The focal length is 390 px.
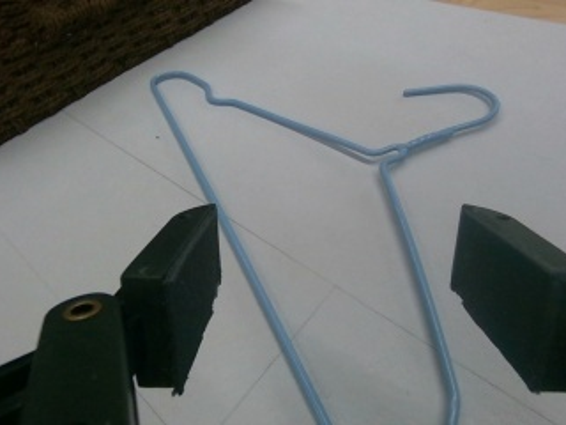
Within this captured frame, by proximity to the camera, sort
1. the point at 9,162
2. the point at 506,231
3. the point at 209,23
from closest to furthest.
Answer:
the point at 506,231, the point at 9,162, the point at 209,23

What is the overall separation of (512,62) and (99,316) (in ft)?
1.042

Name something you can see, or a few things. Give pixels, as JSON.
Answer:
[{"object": "hanger", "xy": [328, 137]}]

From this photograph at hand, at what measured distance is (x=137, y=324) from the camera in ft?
0.229

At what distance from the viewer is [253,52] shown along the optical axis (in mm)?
345

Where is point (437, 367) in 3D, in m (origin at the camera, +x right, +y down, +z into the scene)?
(0.064, 0.064, 0.154)

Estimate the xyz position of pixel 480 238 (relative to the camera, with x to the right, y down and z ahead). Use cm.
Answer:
(4.6, 0.6, 8.8)

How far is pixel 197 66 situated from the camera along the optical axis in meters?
0.346

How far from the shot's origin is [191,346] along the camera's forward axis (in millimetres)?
79

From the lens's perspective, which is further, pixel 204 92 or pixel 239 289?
pixel 204 92

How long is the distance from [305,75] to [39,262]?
0.226m

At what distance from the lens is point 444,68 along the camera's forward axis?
11.18 inches

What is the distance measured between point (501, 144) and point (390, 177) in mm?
74

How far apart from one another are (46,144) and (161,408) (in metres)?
0.235

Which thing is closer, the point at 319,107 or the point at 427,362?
the point at 427,362

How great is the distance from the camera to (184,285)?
75mm

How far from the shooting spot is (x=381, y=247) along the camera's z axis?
19.6 centimetres

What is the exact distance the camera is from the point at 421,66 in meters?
0.291
